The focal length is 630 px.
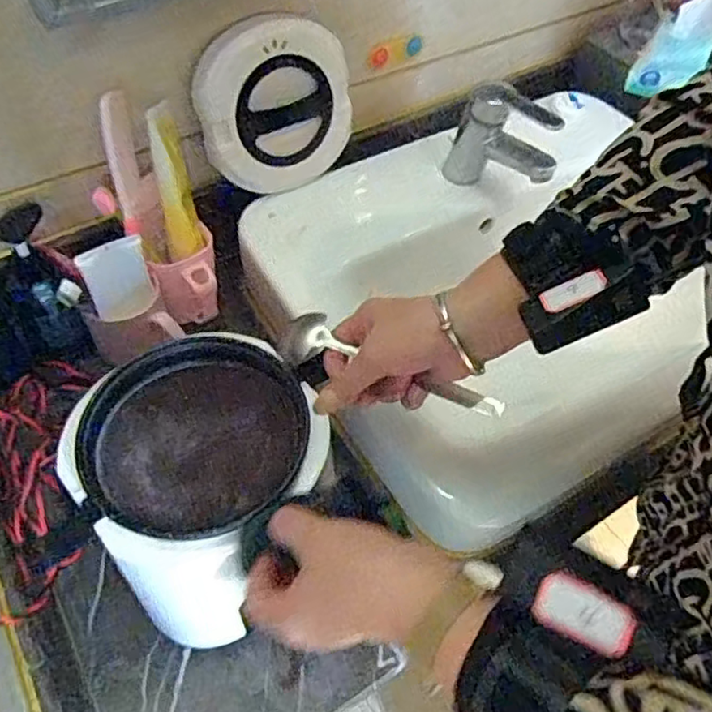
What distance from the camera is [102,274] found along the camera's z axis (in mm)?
568

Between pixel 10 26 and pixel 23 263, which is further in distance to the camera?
pixel 23 263

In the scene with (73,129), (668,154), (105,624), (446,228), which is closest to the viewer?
(668,154)

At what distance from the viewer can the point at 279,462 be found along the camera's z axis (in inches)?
16.82

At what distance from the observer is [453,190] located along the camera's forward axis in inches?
28.70

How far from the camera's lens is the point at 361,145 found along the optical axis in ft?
2.639

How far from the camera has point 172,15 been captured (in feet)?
1.844

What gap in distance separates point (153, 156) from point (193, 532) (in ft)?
1.275

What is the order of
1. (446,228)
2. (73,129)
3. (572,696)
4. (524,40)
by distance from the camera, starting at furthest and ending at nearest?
(524,40) → (446,228) → (73,129) → (572,696)

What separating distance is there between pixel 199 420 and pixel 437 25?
1.858 feet

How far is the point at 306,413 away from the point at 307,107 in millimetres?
365

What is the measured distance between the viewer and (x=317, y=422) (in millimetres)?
445

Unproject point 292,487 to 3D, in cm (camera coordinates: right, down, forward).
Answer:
(-4.1, 8.6, 41.1)

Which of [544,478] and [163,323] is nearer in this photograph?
[544,478]

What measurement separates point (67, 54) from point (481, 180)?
438 mm

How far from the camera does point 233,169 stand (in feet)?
2.157

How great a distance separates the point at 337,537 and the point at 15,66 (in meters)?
0.473

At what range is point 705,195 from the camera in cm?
35.8

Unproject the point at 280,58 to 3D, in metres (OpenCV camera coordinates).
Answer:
(-0.074, -0.289, 0.615)

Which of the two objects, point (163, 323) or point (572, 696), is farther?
point (163, 323)

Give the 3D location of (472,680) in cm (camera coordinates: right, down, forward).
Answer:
(5.1, 14.2, 27.7)

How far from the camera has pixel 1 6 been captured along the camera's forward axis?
1.612 ft

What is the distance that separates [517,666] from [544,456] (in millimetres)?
308
